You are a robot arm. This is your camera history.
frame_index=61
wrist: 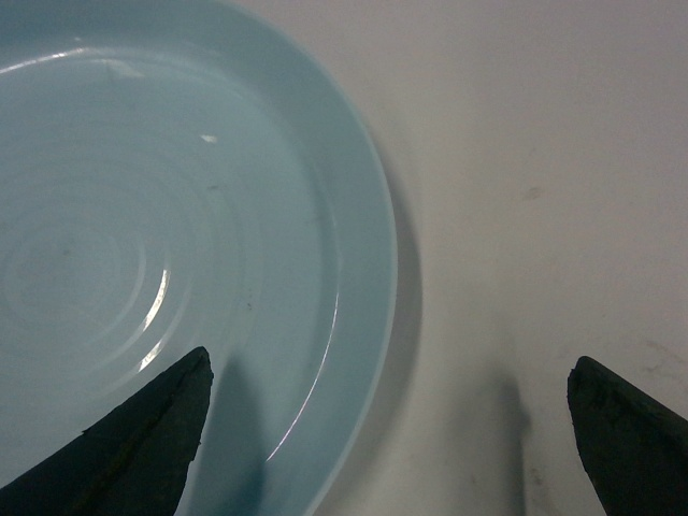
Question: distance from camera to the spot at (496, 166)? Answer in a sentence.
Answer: From the viewpoint of this photo, the spot at (496, 166) is 133 mm away.

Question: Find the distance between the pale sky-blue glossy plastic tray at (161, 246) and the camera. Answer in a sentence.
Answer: Along the camera's viewing axis, the pale sky-blue glossy plastic tray at (161, 246) is 121 mm out.

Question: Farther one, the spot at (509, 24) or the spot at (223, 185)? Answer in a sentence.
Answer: In terms of distance to the camera, between the spot at (509, 24) and the spot at (223, 185) the larger belongs to the spot at (509, 24).

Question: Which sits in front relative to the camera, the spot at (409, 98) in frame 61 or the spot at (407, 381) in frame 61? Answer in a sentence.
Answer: In the depth comparison of the spot at (409, 98) in frame 61 and the spot at (407, 381) in frame 61, the closer one is the spot at (407, 381) in frame 61.

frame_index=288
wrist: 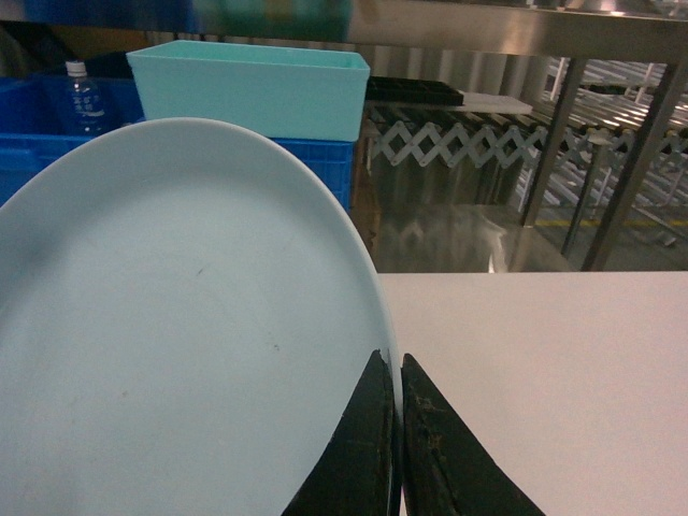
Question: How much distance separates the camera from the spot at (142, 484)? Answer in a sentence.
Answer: The camera is separated from the spot at (142, 484) by 121 mm.

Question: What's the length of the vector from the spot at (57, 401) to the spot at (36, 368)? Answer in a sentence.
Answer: The segment joining the spot at (57, 401) and the spot at (36, 368) has a length of 15 mm.

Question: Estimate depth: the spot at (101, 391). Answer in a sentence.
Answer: Along the camera's viewing axis, the spot at (101, 391) is 136 mm out.

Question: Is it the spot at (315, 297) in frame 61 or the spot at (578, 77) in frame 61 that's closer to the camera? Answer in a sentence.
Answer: Of the spot at (315, 297) in frame 61 and the spot at (578, 77) in frame 61, the one in front from the camera's view is the spot at (315, 297) in frame 61.

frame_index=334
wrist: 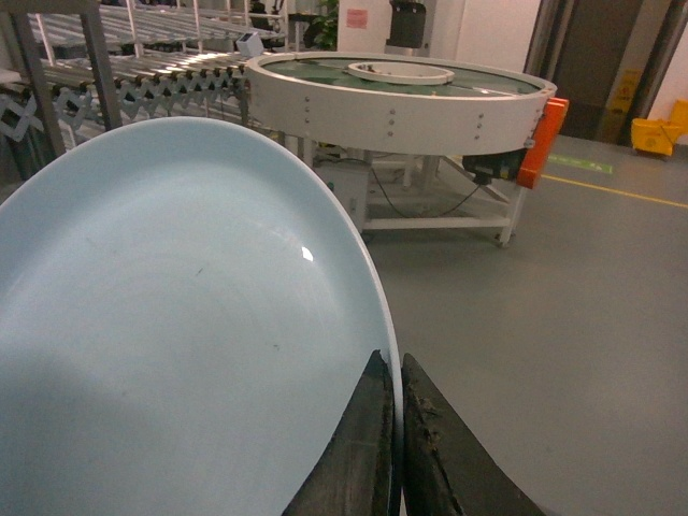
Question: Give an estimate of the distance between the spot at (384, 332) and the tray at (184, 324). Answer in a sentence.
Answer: Going straight from the spot at (384, 332) to the tray at (184, 324) covers 64 mm.

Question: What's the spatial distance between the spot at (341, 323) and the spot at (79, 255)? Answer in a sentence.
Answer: As the crow flies, the spot at (341, 323) to the spot at (79, 255) is 101 mm.

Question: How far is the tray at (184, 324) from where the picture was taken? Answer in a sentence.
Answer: The tray at (184, 324) has a depth from the camera of 128 mm.

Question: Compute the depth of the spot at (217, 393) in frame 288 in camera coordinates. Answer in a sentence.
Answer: In camera coordinates, the spot at (217, 393) in frame 288 has a depth of 123 mm.

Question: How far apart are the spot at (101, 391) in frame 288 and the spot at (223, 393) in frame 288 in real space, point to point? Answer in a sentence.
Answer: As the crow flies, the spot at (101, 391) in frame 288 to the spot at (223, 393) in frame 288 is 45 mm.

